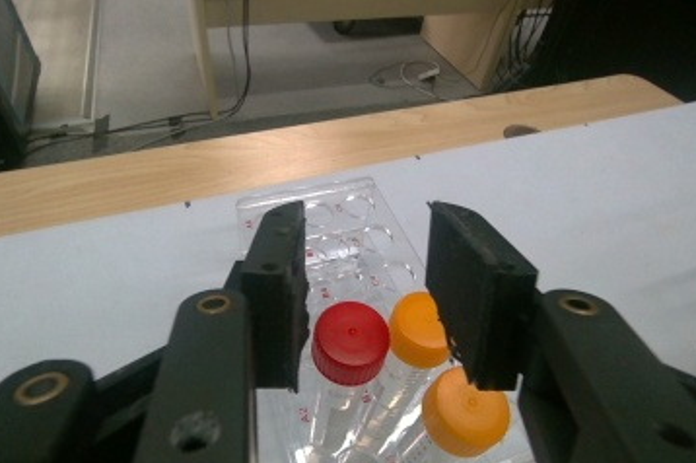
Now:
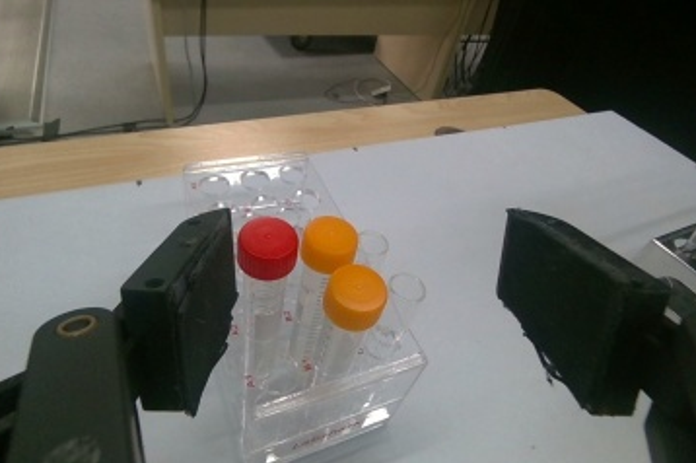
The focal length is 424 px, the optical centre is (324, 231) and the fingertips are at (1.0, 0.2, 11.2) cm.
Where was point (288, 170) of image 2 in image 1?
[353, 199]
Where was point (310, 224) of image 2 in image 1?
[397, 306]
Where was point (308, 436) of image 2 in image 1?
out of view
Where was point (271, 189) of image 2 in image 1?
[335, 225]
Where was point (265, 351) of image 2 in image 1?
[334, 437]
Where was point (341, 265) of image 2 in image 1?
[437, 363]
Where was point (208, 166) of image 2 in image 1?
[263, 196]
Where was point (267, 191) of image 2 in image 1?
[331, 228]
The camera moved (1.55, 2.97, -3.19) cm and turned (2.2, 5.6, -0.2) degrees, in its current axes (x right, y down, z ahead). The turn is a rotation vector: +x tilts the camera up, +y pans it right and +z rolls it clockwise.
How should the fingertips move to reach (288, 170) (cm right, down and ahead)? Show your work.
Same point in image 1: (353, 199)
Lens distortion: small
Without the rotation = (353, 199) rotated by (-2.2, -5.6, 0.2) degrees = (312, 215)
Shift in y = 215 - 170 = 45 px
Pixels from centre = 215 - 231 = -16 px
Depth = (focal length * move down - pixels from centre * move ahead) / shift = (424 * 2.97 - (-16) * (-3.19)) / 45 = (1259.28 - 51.04) / 45 = 1208.24 / 45 = 26.8 cm
Right of the camera = (x - centre x) * depth / focal length = (288 - 324) * 26.8 / 424 = -2.3 cm
Down from the camera = (y - centre y) * depth / focal length = (170 - 231) * 26.8 / 424 = -3.9 cm
From the fingertips = (right, down, depth) - fingertips = (-2.3, -3.9, 26.8) - (1.0, 0.2, 11.2) = (-3.3, -4.1, 15.6) cm
Would the fingertips close on that exact spot? no
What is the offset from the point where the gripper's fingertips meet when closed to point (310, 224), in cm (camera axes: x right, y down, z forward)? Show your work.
Same point in image 1: (397, 306)
Lens distortion: small
Without the rotation = (397, 306) rotated by (-2.2, -5.6, 0.2) degrees = (355, 322)
Shift in y = 322 - 224 = 98 px
Pixels from centre = 322 - 231 = 91 px
Depth = (focal length * move down - pixels from centre * move ahead) / shift = (424 * 2.97 - 91 * (-3.19)) / 98 = (1259.28 - (-290.29)) / 98 = 1549.57 / 98 = 15.8 cm
Right of the camera = (x - centre x) * depth / focal length = (310 - 324) * 15.8 / 424 = -0.5 cm
Down from the camera = (y - centre y) * depth / focal length = (224 - 231) * 15.8 / 424 = -0.3 cm
From the fingertips = (right, down, depth) - fingertips = (-0.5, -0.3, 15.8) - (1.0, 0.2, 11.2) = (-1.5, -0.5, 4.6) cm
Would the fingertips close on that exact spot? no
